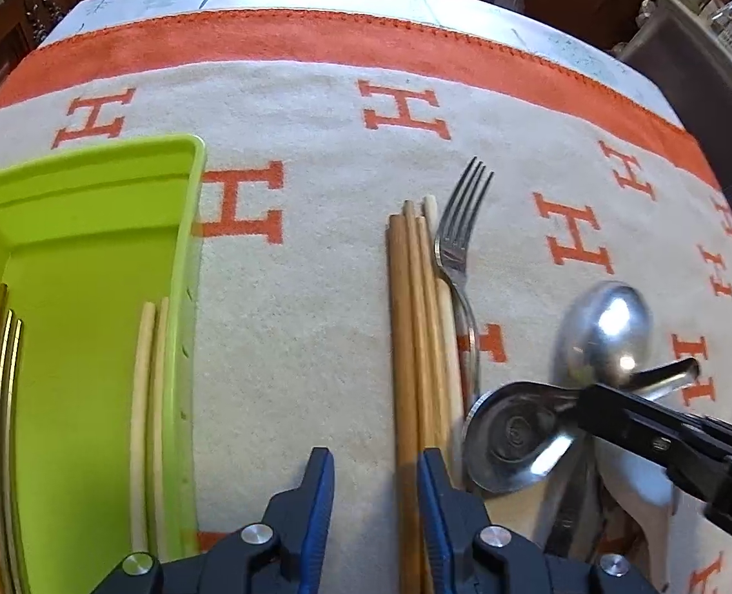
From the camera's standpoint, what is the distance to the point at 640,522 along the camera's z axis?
12.9 centimetres

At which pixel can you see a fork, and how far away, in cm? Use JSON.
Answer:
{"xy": [459, 233], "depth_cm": 17.6}

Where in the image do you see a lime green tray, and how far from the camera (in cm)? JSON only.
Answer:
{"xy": [68, 201], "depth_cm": 12.1}

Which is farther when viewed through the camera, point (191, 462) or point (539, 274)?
point (539, 274)

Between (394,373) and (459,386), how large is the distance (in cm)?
2.6

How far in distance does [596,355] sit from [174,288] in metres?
0.154

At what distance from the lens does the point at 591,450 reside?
5.72 inches

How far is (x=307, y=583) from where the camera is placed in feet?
0.204

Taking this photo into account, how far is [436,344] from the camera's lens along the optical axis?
5.89 inches

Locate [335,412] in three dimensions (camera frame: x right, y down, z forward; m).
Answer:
(-0.011, 0.041, 0.137)

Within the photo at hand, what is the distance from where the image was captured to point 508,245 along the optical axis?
0.594 ft

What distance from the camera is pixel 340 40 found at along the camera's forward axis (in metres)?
0.223

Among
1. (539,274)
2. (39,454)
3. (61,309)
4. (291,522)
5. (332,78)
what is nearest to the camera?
(291,522)

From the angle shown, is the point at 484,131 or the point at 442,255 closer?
the point at 442,255

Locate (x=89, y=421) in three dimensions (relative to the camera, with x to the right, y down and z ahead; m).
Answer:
(-0.102, 0.041, 0.116)

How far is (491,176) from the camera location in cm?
19.7

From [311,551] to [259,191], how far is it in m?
0.143

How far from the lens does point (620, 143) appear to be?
25.2 centimetres

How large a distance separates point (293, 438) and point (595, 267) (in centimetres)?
17.5
